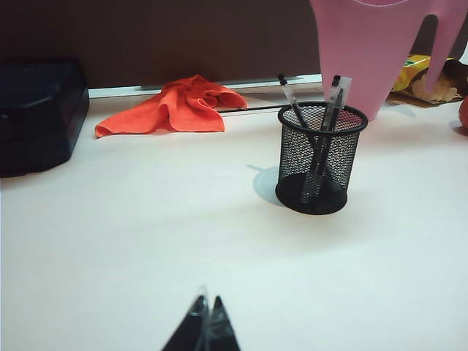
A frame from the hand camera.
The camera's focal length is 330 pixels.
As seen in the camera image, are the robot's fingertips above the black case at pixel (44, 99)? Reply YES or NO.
NO.
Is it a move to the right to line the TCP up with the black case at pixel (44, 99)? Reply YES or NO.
NO
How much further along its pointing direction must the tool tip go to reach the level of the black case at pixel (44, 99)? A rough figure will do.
Close to 33 centimetres.
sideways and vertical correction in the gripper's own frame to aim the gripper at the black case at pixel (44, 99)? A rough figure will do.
It's 23 centimetres left and 4 centimetres down in the gripper's frame.
